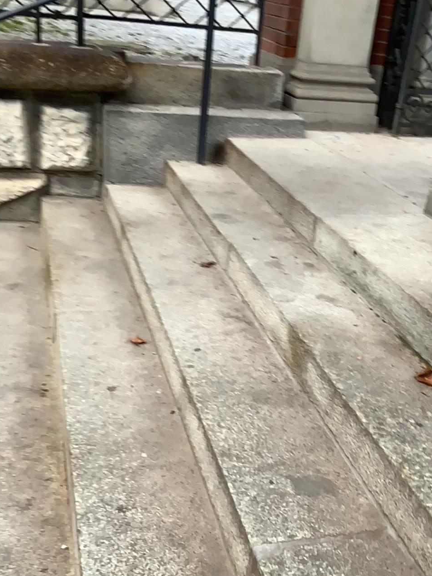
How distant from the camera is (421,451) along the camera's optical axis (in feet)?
5.21

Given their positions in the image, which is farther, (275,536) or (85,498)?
(85,498)

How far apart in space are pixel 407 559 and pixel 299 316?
91cm

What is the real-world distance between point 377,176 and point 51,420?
6.24 ft

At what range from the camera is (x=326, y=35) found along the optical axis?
13.9ft

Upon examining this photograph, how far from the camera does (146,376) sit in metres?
2.36

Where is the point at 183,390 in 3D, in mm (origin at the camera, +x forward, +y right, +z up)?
(2101, -93, -300)

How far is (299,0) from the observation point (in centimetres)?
425

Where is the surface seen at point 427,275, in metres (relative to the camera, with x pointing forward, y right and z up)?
(2.25, 0.67, 0.04)

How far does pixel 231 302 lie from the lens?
8.53 ft

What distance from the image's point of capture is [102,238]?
3513 millimetres

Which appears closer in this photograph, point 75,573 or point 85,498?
point 75,573

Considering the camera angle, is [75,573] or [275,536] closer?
[275,536]

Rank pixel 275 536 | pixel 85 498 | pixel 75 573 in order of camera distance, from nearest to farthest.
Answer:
1. pixel 275 536
2. pixel 75 573
3. pixel 85 498

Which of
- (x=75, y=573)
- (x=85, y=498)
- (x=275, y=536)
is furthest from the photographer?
(x=85, y=498)

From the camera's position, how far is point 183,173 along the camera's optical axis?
3.64 meters

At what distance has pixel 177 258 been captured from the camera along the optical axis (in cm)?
299

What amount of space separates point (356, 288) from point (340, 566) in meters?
1.15

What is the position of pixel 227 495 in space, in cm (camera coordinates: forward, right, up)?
(168, 3, -49)

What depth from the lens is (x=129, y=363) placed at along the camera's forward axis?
2424 mm

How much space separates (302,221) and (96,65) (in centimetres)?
156

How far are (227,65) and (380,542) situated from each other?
3349mm

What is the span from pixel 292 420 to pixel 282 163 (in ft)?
5.97
